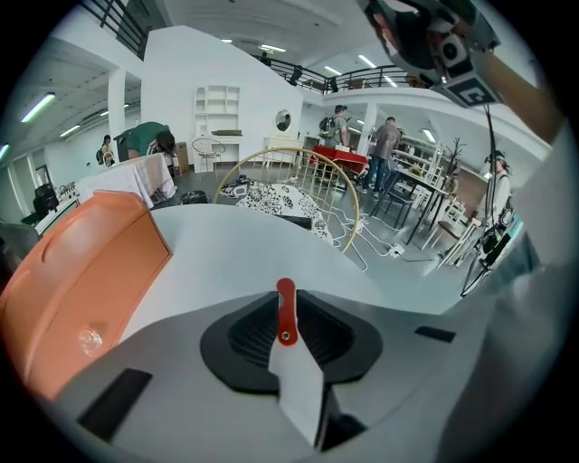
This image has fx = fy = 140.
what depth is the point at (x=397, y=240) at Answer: 1.34 m
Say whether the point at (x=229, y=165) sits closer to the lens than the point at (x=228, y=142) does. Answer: no
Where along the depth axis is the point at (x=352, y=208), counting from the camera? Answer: 1.87 m
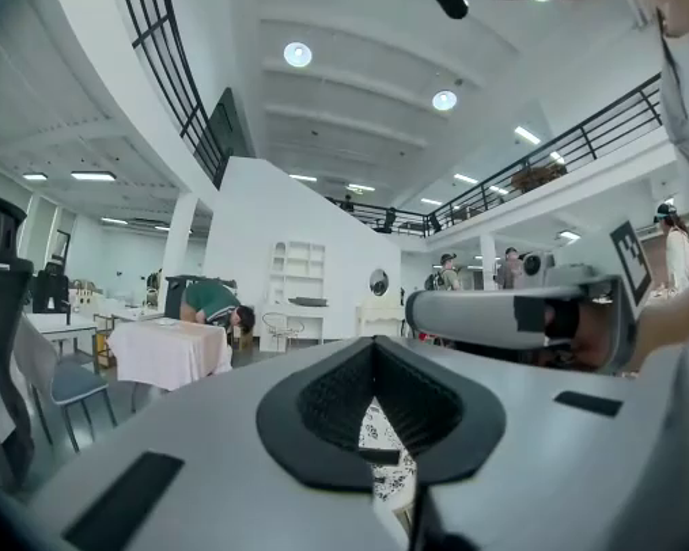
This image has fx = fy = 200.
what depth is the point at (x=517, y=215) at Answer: 3.07 m
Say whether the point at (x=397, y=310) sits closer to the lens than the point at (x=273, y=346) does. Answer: no
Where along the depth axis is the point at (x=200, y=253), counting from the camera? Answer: 4.90 m
